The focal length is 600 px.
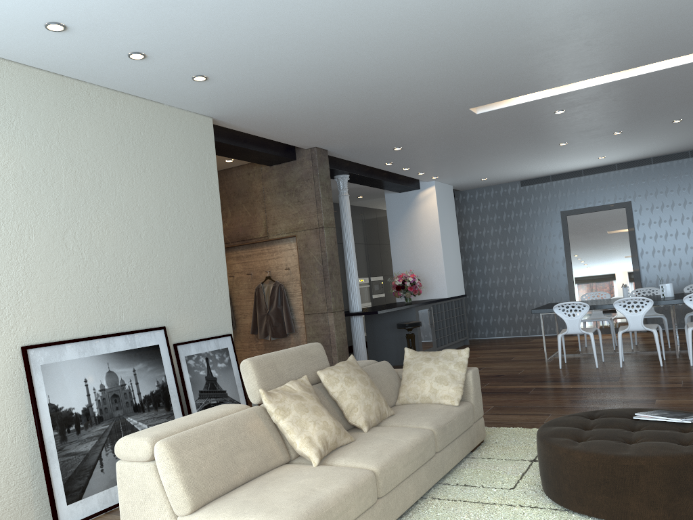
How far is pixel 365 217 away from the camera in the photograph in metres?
13.0

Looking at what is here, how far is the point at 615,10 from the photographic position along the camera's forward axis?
163 inches

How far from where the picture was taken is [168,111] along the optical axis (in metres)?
5.11

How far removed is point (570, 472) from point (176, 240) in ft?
11.4

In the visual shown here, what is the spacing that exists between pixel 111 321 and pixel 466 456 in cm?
274

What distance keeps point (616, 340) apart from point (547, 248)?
8.93 ft

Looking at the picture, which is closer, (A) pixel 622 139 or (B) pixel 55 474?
(B) pixel 55 474

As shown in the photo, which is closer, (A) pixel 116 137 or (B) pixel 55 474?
(B) pixel 55 474

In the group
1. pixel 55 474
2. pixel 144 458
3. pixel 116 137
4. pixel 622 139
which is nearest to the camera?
pixel 144 458

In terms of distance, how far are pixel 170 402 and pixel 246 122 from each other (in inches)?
109

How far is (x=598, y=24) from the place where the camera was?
14.3ft

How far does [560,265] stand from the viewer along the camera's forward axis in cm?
1122

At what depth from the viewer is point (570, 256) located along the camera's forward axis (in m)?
11.0

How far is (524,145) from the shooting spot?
836 cm

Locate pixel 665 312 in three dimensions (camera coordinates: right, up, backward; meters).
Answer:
(5.51, -0.91, -10.37)

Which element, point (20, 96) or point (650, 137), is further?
point (650, 137)

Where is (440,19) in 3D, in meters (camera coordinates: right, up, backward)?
(0.62, 1.60, -4.00)

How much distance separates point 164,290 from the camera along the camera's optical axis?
485 cm

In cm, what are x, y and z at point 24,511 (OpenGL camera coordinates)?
(-197, -154, -367)

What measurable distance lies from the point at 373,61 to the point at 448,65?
0.68 metres

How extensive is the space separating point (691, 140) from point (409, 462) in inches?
327

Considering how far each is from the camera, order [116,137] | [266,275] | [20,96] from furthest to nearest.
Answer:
[266,275], [116,137], [20,96]

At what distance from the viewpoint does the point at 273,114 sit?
18.6 ft
